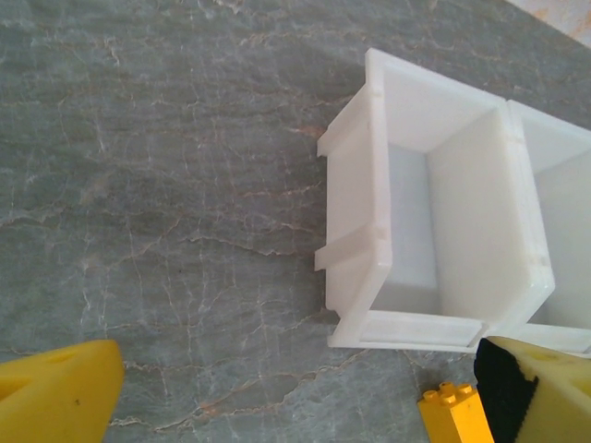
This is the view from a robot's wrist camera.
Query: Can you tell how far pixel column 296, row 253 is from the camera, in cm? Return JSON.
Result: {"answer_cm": 25.3}
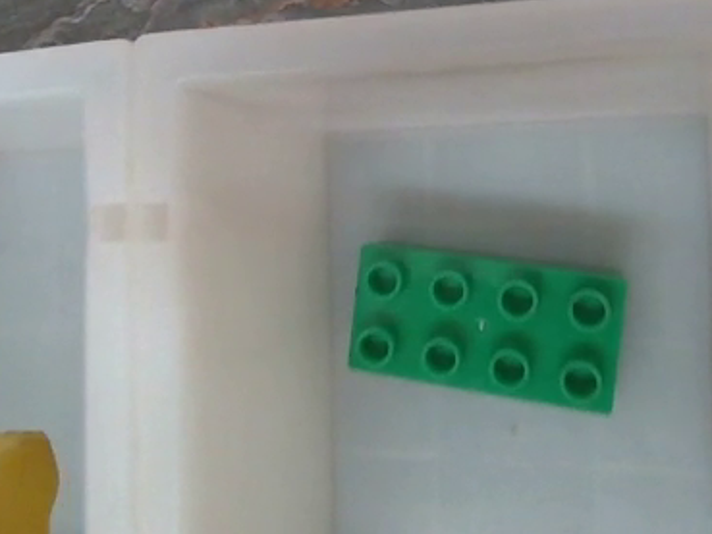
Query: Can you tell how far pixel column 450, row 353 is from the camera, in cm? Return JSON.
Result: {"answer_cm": 18.0}
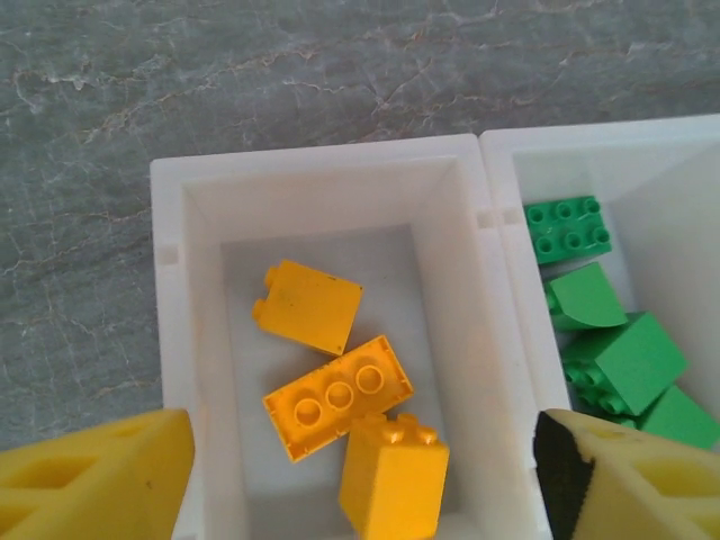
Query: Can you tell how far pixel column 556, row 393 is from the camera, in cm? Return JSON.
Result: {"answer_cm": 14.8}
